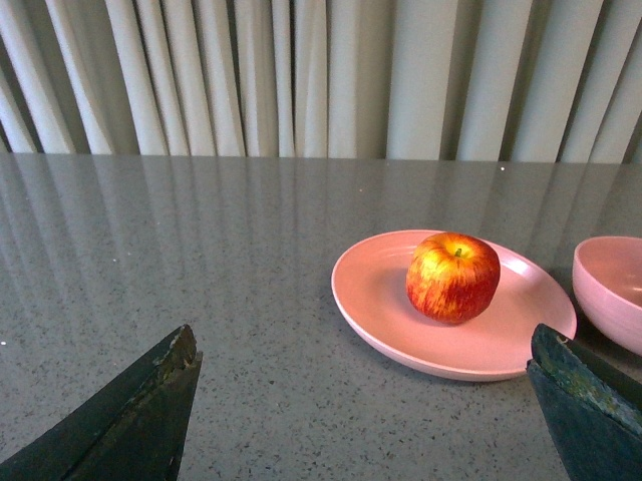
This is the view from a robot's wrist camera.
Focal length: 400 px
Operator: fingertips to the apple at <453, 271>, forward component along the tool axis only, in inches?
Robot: about 6.5 in
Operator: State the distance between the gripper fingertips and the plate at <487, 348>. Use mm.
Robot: about 245 mm
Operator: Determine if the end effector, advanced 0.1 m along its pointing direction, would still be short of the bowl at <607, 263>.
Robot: yes
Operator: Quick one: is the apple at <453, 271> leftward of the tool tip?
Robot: no
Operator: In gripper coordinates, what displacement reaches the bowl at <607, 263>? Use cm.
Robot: right 25.1 cm, then down 12.3 cm, then forward 22.6 cm
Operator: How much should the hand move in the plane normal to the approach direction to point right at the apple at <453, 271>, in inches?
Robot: right 3.5 in, then down 3.6 in
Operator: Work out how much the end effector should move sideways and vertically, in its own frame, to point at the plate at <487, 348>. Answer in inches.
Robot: right 4.7 in, then down 6.0 in
